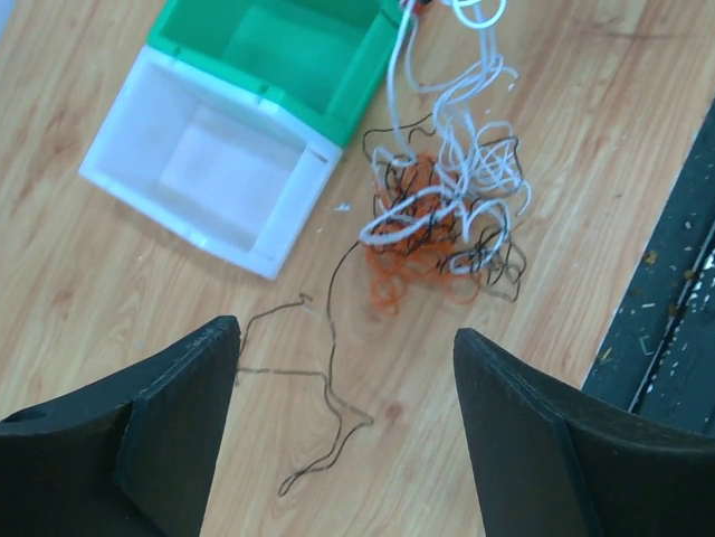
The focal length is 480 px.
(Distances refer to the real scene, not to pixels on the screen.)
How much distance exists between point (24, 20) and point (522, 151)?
56.9 centimetres

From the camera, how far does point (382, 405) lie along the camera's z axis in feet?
1.261

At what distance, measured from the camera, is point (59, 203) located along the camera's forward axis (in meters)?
0.495

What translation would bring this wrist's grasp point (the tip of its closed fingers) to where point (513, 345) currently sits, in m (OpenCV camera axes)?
(0.121, 0.038, 0.216)

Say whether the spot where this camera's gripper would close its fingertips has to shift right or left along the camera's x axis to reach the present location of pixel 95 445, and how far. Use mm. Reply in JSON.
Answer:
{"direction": "left", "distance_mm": 33}

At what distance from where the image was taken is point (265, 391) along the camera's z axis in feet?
1.348

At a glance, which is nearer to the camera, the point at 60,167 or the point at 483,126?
the point at 483,126

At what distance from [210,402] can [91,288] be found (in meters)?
0.417

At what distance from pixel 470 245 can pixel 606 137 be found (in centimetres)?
12.9

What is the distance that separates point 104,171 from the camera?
40.0 centimetres

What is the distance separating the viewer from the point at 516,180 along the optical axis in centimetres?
38.0

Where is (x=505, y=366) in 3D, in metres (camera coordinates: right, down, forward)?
(0.033, 0.022, 0.109)

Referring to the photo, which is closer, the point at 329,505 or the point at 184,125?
the point at 329,505

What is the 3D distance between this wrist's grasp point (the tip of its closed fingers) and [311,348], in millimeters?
263

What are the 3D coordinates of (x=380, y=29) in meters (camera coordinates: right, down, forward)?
(0.018, -0.188, 0.380)

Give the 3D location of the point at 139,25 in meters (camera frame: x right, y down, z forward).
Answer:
(-0.229, -0.254, 0.498)

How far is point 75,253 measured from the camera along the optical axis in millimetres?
482

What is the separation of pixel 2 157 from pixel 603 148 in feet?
1.978

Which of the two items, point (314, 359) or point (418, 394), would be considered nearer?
point (418, 394)

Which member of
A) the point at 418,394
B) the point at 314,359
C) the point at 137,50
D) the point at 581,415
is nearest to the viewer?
the point at 581,415

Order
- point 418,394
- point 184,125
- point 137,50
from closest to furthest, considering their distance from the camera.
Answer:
point 418,394
point 184,125
point 137,50

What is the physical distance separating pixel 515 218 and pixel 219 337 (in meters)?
0.301

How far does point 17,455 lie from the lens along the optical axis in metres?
0.050

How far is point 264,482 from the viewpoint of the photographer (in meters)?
0.401

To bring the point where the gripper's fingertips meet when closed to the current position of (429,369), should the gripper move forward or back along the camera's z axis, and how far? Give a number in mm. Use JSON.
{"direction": "forward", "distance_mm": 230}

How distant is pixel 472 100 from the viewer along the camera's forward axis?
0.397 meters
